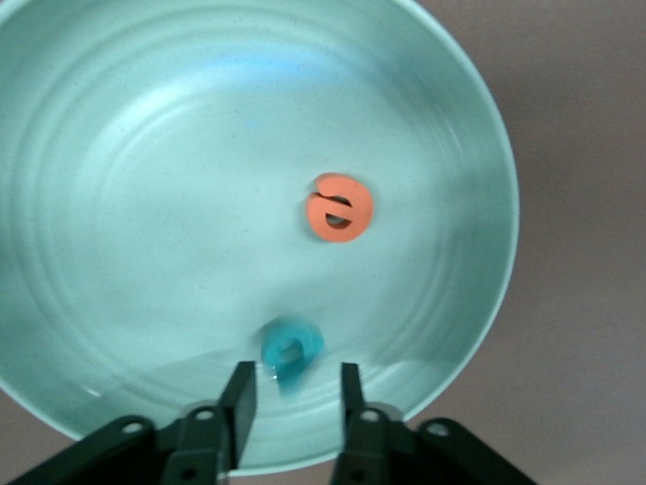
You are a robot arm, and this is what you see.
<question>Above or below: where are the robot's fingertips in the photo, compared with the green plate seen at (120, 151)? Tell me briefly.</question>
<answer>In the photo, the robot's fingertips are below the green plate seen at (120, 151).</answer>
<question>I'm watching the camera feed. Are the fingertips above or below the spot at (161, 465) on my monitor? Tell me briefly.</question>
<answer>The fingertips appear above the spot at (161, 465) in the picture.</answer>
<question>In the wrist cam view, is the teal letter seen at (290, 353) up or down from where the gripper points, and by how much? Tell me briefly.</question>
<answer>Around 0.011 m up, I think.</answer>
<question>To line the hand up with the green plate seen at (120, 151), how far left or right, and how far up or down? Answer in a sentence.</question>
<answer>Translate 0.061 m left and 0.095 m up.</answer>
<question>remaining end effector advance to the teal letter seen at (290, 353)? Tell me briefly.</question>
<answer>0.008 m from the fingertips.</answer>
